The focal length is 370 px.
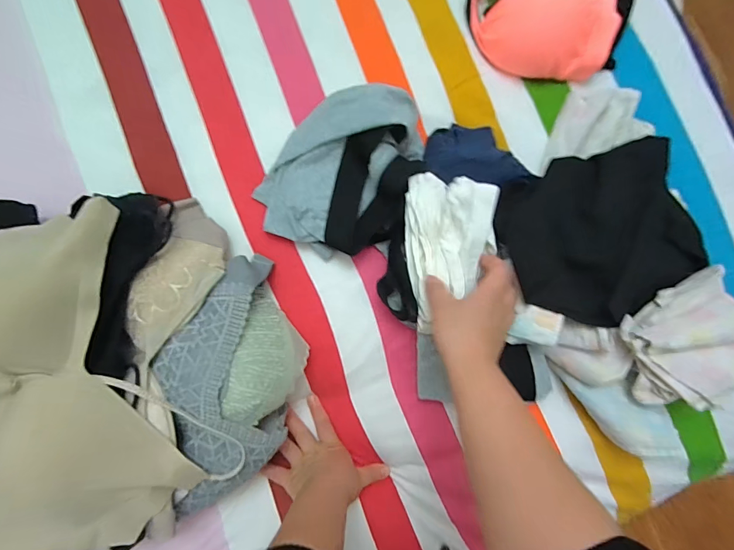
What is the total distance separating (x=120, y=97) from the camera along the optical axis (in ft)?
1.48

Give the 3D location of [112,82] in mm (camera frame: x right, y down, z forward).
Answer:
(-311, -235, 453)

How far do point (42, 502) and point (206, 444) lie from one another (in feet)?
0.45

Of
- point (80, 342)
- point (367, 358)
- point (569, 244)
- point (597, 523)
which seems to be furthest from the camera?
point (367, 358)

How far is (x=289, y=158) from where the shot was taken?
42.8cm

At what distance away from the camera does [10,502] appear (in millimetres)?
329

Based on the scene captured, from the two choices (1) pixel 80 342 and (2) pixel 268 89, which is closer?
(1) pixel 80 342

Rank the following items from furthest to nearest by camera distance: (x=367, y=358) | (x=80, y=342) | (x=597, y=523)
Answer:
(x=367, y=358) > (x=80, y=342) > (x=597, y=523)

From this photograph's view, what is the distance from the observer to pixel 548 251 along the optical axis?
398 millimetres

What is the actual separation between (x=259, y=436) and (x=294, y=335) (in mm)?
109

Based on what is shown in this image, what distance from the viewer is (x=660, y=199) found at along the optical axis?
382 mm

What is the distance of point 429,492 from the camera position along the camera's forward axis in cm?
45.2

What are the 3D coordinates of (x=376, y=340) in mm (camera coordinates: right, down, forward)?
(11, 79, 446)

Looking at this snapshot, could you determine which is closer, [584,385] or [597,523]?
[597,523]

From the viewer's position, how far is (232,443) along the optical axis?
0.37 m

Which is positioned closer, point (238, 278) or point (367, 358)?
point (238, 278)

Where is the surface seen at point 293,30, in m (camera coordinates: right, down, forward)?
(-0.093, -0.311, 0.471)

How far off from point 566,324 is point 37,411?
0.53m

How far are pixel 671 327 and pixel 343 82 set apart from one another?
0.46m

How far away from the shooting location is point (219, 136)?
0.46m

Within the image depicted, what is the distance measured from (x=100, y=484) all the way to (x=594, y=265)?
519 mm

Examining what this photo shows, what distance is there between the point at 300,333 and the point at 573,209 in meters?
0.33

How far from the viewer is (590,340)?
403 millimetres
